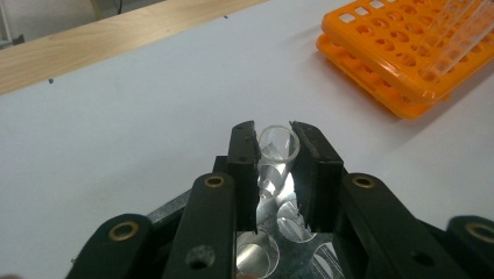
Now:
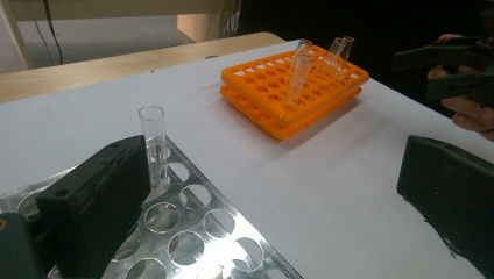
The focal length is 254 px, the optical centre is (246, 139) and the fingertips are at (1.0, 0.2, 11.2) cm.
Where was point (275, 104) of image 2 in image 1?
[409, 71]
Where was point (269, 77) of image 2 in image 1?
[392, 22]
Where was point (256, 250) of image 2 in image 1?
out of view
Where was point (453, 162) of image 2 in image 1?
out of view
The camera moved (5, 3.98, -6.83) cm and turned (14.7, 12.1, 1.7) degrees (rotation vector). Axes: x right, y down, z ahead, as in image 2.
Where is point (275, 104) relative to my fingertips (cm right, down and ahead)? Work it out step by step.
In image 1: (409, 71)
Lens distortion: small
Corrected for the turn = (409, 71) rotated by (-14.7, -12.1, -1.7) degrees = (336, 138)
Shift in x = 336 - 275 = 61 px
Pixels from centre = 336 - 246 = 90 px
Depth = (focal length * move right - pixels from centre * move ahead) / shift = (254 * 5 - 90 * (-6.83)) / 61 = (1270 - (-614.7)) / 61 = 1884.7 / 61 = 30.9 cm
Right of the camera = (x - centre x) * depth / focal length = (275 - 246) * 30.9 / 254 = 3.5 cm
Down from the camera = (y - centre y) * depth / focal length = (104 - 139) * 30.9 / 254 = -4.3 cm
From the fingertips = (right, down, depth) - fingertips = (3.5, -4.3, 30.9) - (1.0, 0.2, 11.2) = (2.5, -4.5, 19.7) cm
Between the fingers? no
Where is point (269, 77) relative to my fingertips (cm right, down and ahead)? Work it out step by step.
In image 1: (392, 22)
Lens distortion: small
Corrected for the turn = (392, 22) rotated by (-14.7, -12.1, -1.7) degrees = (318, 98)
Shift in x = 318 - 269 = 49 px
Pixels from centre = 318 - 246 = 72 px
Depth = (focal length * move right - pixels from centre * move ahead) / shift = (254 * 5 - 72 * (-6.83)) / 49 = (1270 - (-491.76)) / 49 = 1761.76 / 49 = 36.0 cm
Right of the camera = (x - centre x) * depth / focal length = (269 - 246) * 36.0 / 254 = 3.3 cm
Down from the camera = (y - centre y) * depth / focal length = (77 - 139) * 36.0 / 254 = -8.8 cm
From the fingertips = (right, down, depth) - fingertips = (3.3, -8.8, 36.0) - (1.0, 0.2, 11.2) = (2.3, -9.0, 24.8) cm
Between the fingers? no
